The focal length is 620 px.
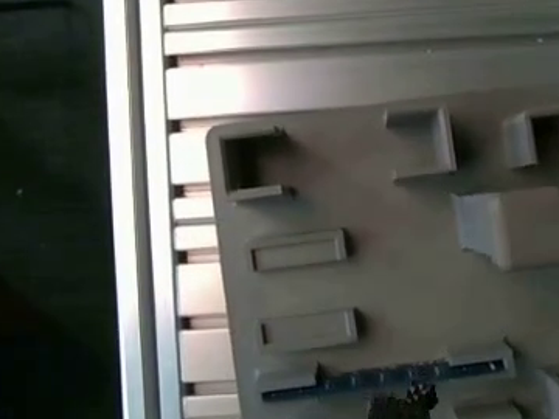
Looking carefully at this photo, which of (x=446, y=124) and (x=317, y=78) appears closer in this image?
(x=446, y=124)

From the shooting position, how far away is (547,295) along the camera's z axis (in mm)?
347

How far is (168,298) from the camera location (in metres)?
0.384

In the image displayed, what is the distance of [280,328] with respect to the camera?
35.9 cm

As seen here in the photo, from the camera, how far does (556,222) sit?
21.4cm

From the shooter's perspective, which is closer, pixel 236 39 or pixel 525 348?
pixel 525 348

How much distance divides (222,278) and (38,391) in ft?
3.444

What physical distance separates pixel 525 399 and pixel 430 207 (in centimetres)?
12.6

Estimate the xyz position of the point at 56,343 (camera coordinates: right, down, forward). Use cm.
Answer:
(-42.9, 26.1, 127.1)

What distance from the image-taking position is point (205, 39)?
380 millimetres

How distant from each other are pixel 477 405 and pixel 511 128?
0.532ft

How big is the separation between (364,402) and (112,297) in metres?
0.968

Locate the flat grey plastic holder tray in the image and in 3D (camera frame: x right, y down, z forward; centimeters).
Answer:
(393,250), at (6.7, 2.4, 35.8)

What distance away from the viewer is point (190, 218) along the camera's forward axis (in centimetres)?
38.2

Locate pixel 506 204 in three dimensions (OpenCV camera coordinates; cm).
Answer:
(8.3, -0.2, 21.7)

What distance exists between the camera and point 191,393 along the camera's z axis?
386 mm

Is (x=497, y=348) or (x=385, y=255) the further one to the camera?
(x=385, y=255)

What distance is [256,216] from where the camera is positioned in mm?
369
